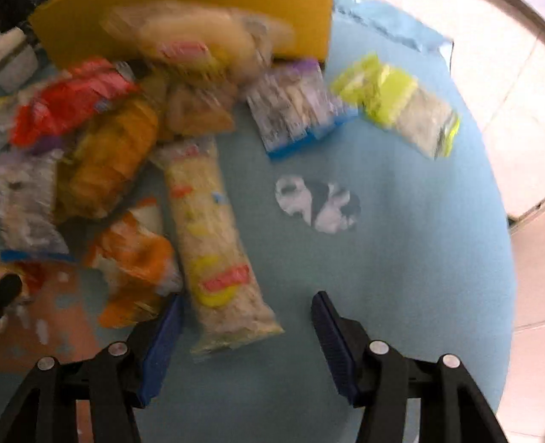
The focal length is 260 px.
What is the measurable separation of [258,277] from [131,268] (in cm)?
6.1

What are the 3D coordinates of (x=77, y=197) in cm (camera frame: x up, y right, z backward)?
(1.4, -10.6, -11.5)

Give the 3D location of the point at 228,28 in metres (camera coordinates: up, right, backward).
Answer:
(0.105, -0.021, -0.112)

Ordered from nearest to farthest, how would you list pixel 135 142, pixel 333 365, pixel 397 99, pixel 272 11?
pixel 333 365, pixel 135 142, pixel 272 11, pixel 397 99

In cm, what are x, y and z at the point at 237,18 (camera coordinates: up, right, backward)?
(11.2, -1.6, -11.2)

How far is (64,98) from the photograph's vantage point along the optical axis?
0.310 feet

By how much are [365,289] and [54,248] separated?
165 mm

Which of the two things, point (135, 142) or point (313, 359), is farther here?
point (135, 142)

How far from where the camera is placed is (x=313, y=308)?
113 mm

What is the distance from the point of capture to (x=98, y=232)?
0.137m

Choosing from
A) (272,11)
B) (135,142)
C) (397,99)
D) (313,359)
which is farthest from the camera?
(397,99)

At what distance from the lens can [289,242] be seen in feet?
0.451

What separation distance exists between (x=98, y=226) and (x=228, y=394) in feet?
0.407

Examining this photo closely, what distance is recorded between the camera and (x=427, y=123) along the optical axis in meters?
0.166

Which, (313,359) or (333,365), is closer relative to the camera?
(333,365)

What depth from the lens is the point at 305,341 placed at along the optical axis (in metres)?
0.112

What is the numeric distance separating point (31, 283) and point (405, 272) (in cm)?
23.1

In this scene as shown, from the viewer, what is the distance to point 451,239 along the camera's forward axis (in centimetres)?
13.3

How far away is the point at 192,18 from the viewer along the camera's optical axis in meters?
0.108

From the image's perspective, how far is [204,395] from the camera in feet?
0.326

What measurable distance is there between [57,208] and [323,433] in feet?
0.609

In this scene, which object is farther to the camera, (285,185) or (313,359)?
(285,185)

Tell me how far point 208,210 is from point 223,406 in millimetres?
93
